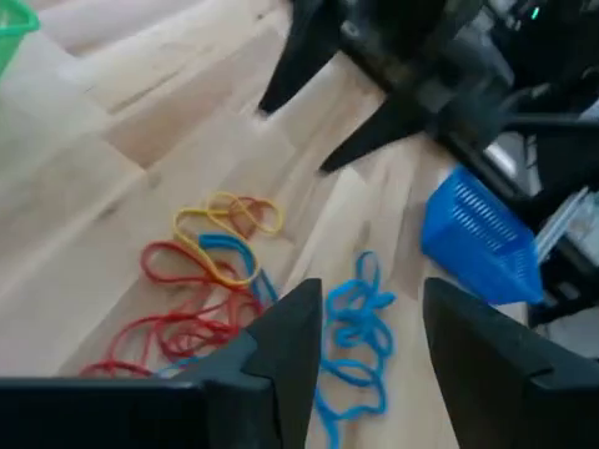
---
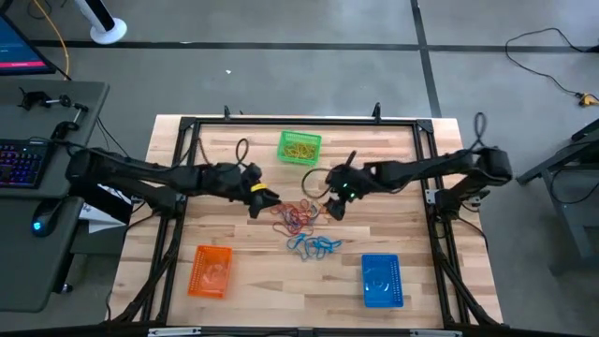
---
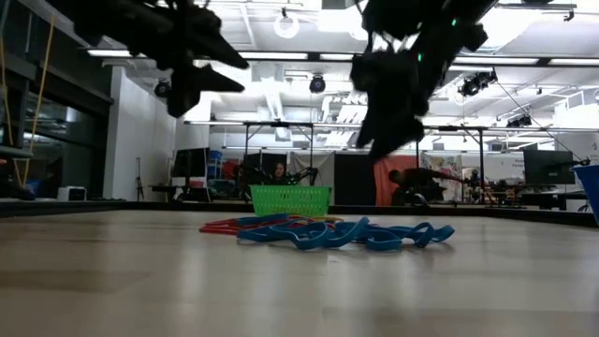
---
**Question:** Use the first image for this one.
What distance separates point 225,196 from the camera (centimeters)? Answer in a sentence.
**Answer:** The estimated depth of point 225,196 from the camera is 33.0 cm.

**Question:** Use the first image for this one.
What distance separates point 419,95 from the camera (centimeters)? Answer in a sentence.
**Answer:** Point 419,95 is at a depth of 21.8 cm.

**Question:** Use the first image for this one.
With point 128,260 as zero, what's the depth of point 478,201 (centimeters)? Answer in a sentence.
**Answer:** Point 478,201 is farther from the camera than point 128,260 by 22.7 cm.

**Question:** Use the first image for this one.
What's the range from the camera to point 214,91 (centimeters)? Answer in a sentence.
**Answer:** From the lens, point 214,91 is about 38.5 cm away.

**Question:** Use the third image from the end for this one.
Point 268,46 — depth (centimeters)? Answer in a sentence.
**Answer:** The distance from the camera to point 268,46 is 47.3 cm.

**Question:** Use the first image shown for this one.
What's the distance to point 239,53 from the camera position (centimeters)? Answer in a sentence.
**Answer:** The depth at point 239,53 is 43.5 cm.

